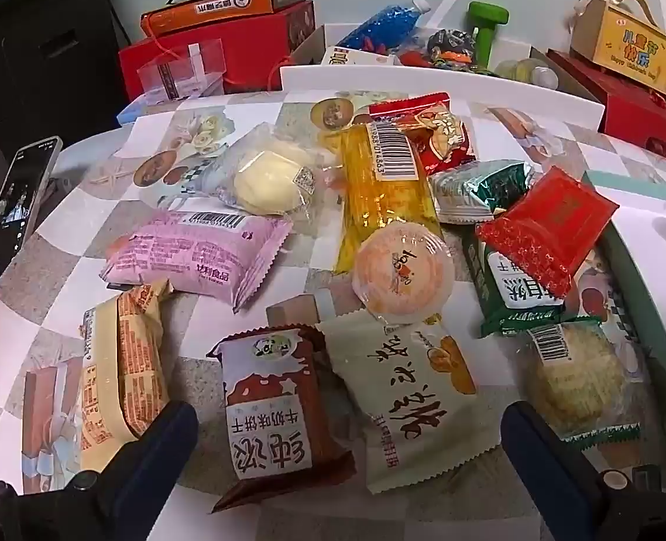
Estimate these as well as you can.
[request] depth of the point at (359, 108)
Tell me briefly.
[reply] Somewhere near 12.7 inches.
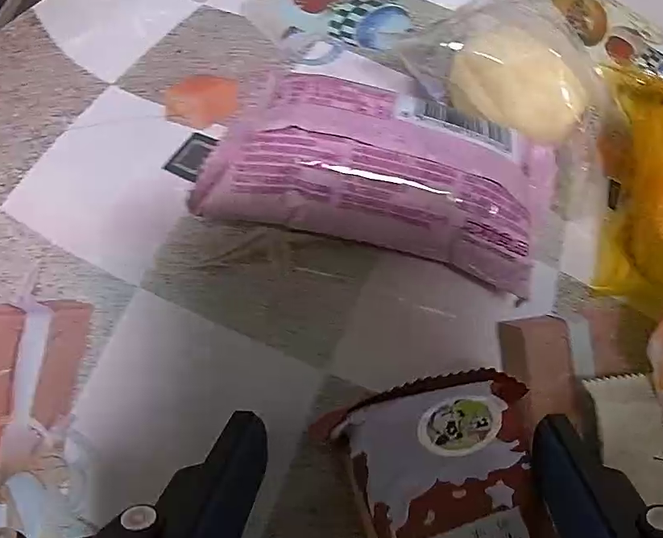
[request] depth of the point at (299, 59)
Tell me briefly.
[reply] Somewhere near 7.8 inches.
